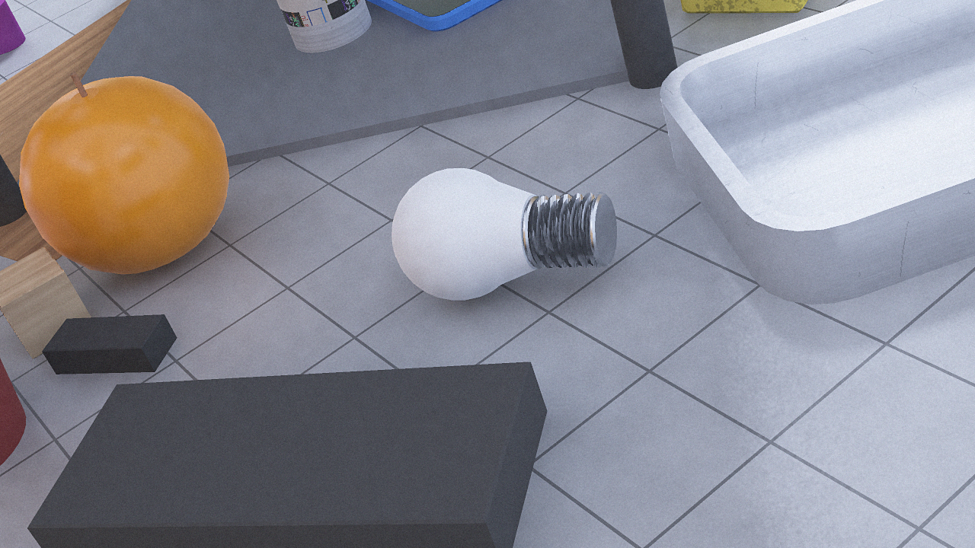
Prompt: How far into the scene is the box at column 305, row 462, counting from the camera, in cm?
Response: Around 38.1cm.

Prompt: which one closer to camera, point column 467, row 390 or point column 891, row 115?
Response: Point column 467, row 390.

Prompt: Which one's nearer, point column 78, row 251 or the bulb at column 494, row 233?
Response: The bulb at column 494, row 233.

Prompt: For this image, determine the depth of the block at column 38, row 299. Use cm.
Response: Around 50.1cm.

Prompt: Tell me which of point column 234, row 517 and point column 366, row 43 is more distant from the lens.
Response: Point column 366, row 43.

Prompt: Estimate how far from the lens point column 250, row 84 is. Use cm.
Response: Around 64.6cm.

